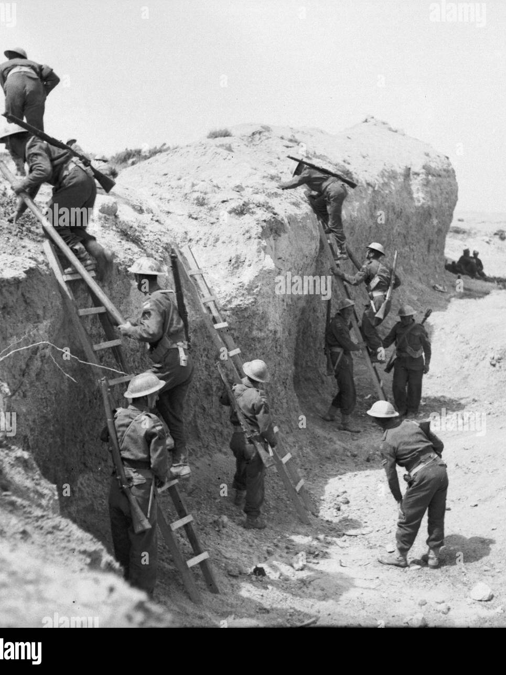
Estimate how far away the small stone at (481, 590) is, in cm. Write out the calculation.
Edge pixels: (469, 593), (494, 593)
Real span ≈ 28.3 cm
Span in pixels = 494 − 469 = 25 px
Focal length ≈ 780 px
Depth = focal length × real span / span in pixels = 780 × 28.3 / 25 = 883.0 cm
